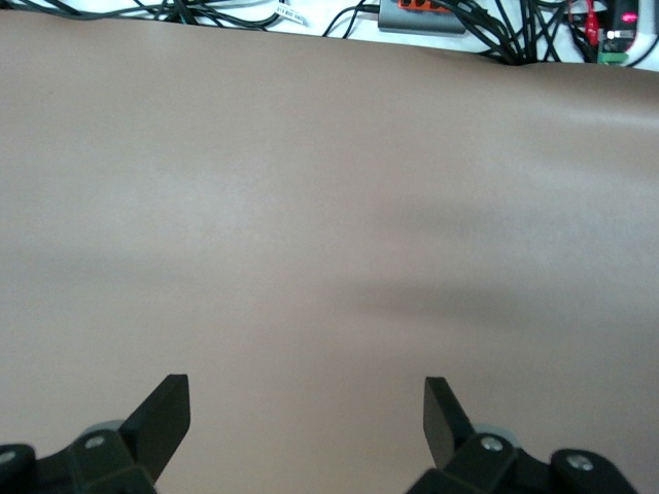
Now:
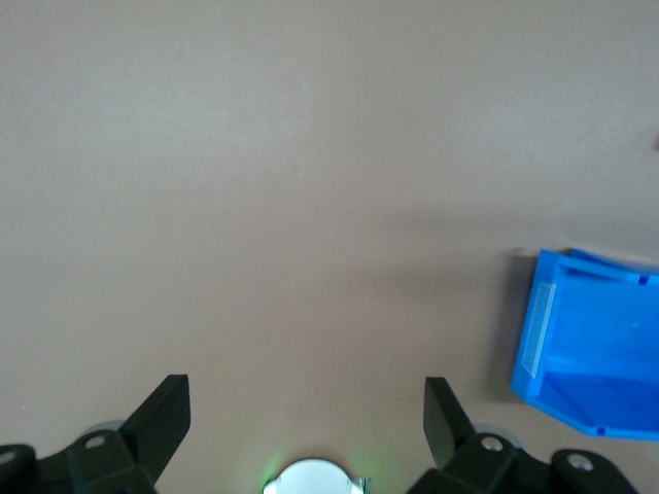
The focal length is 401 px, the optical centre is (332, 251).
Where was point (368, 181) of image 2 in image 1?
[316, 416]
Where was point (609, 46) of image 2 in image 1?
[642, 260]
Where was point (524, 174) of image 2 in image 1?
[530, 417]
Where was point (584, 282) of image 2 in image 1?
out of view
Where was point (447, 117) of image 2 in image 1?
[425, 340]
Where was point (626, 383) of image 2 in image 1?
out of view
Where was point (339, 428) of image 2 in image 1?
out of view
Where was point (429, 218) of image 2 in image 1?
[399, 468]
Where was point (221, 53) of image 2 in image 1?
[129, 244]
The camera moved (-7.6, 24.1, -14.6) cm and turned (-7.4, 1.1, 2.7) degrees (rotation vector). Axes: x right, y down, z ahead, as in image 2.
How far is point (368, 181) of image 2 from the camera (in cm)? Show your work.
Same point in image 1: (316, 416)
Lens distortion: small
Corrected for the turn = (316, 416) rotated by (7.4, -1.1, -2.7) degrees = (315, 359)
Disparity in y = 359 − 181 = 178 px
Pixels from centre = 359 − 251 = 108 px
Depth = (focal length × move down − pixels from centre × move ahead) ÷ disparity = (401 × 24.1 − 108 × (-14.6)) ÷ 178 = (9664.1 − (-1576.8)) ÷ 178 = 11240.9 ÷ 178 = 63.2 cm
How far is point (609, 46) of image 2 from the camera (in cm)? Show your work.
Same point in image 1: (642, 260)
Lens distortion: small
Corrected for the turn = (642, 260) rotated by (7.4, -1.1, -2.7) degrees = (631, 194)
Disparity in y = 194 − 46 = 148 px
Pixels from centre = 194 − 251 = -57 px
Depth = (focal length × move down − pixels from centre × move ahead) ÷ disparity = (401 × 24.1 − (-57) × (-14.6)) ÷ 148 = (9664.1 − 832.2) ÷ 148 = 8831.9 ÷ 148 = 59.7 cm
